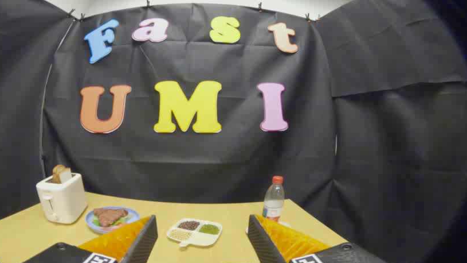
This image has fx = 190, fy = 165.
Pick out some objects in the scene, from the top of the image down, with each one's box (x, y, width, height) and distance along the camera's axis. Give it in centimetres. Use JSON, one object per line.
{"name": "yellow foam letter", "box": [210, 16, 30, 28], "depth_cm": 101.4}
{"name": "pink foam letter", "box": [132, 18, 37, 24], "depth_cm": 96.9}
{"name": "blue foam letter", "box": [84, 19, 35, 45], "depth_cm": 91.5}
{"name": "orange foam letter", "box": [268, 22, 30, 31], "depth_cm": 103.1}
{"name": "yellow foam letter", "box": [154, 81, 68, 52], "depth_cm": 97.7}
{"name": "pink foam letter", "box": [257, 83, 31, 49], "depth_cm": 98.3}
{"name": "orange foam letter", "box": [80, 85, 51, 48], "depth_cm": 88.4}
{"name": "bread slice", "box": [51, 164, 21, 20], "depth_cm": 48.3}
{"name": "plastic water bottle", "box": [262, 176, 23, 46], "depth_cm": 48.4}
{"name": "brown steak", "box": [93, 208, 35, 19], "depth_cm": 51.1}
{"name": "white divided plate", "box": [166, 218, 56, 29], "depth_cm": 47.2}

